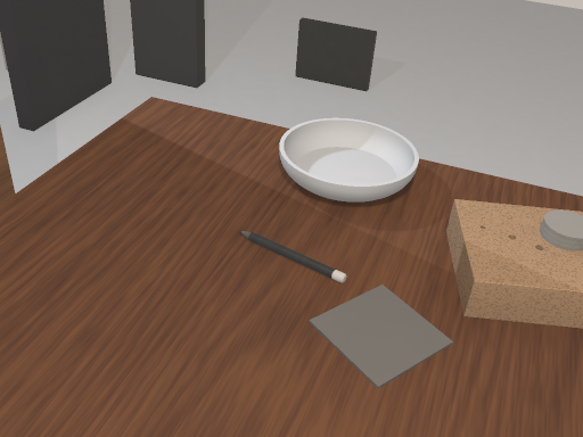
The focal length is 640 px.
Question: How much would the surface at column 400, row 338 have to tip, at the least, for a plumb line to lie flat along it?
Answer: About 90 degrees

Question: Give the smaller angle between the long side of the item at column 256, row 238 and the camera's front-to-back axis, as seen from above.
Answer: About 60 degrees

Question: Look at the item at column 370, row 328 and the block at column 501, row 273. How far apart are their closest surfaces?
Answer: About 2.9cm

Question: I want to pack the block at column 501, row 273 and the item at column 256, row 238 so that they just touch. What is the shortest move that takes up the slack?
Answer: About 8.9cm

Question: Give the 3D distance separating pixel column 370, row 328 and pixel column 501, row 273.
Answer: About 10.5cm

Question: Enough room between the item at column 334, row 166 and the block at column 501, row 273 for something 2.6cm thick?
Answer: Yes

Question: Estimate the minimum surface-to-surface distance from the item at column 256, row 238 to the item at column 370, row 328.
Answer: About 1.8cm

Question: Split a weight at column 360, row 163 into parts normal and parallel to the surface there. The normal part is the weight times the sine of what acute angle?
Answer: About 90 degrees

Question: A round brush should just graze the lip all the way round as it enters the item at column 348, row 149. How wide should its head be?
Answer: About 12.7cm

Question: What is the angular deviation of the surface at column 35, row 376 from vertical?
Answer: About 90 degrees

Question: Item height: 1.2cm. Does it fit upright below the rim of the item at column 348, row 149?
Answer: Yes

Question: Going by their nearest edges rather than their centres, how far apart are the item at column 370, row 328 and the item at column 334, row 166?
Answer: About 10.2cm

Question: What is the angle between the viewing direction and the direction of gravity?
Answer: About 55 degrees

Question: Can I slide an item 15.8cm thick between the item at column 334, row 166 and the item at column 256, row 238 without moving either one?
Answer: No

